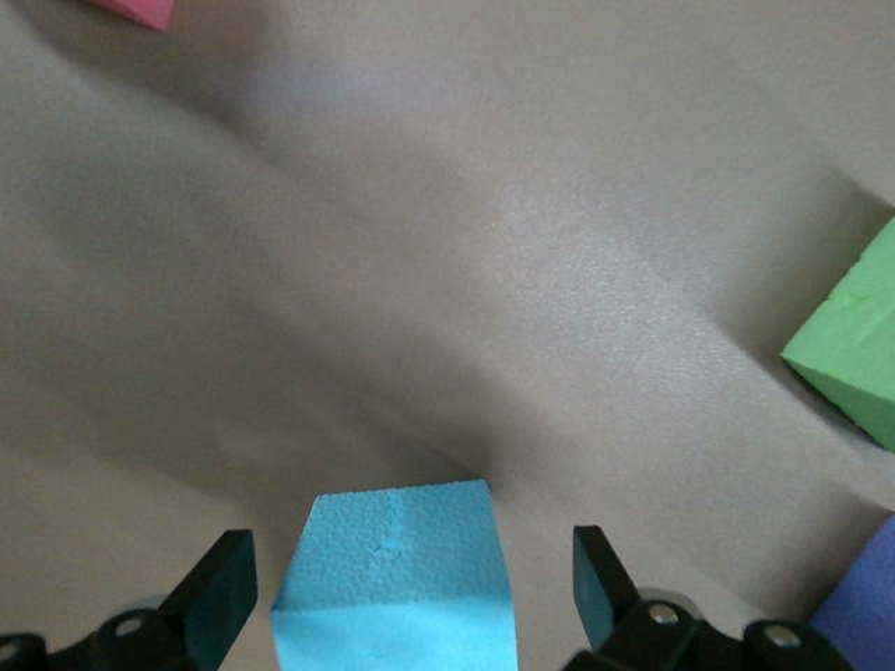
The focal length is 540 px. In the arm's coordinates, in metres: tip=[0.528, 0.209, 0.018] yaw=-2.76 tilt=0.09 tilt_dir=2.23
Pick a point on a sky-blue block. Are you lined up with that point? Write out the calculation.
Sky-blue block: pixel (392, 578)
Where the gripper would land: (415, 534)
Offset right in the image ≈ -0.004 m
Offset up in the image ≈ 0.005 m (measured in the arm's xy plane; from this camera angle, the point appears below the landing spot)
Image right, in the arm's axes = (cos(yaw), sin(yaw)) = (cos(-2.76), sin(-2.76)) = (-0.928, -0.372)
Image up, in the arm's axes = (-sin(yaw), cos(yaw)) = (0.372, -0.928)
Move = offset right × image right + offset up × image up = -0.004 × (-0.928, -0.372) + 0.005 × (0.372, -0.928) = (0.006, -0.003) m
New position = tip + move = (0.528, 0.209) + (0.006, -0.003) = (0.534, 0.206) m
Length of the move = √(0.006² + (-0.003)²) = 0.007 m
Lined up (within 0.02 m)? 0.007 < 0.02, so yes
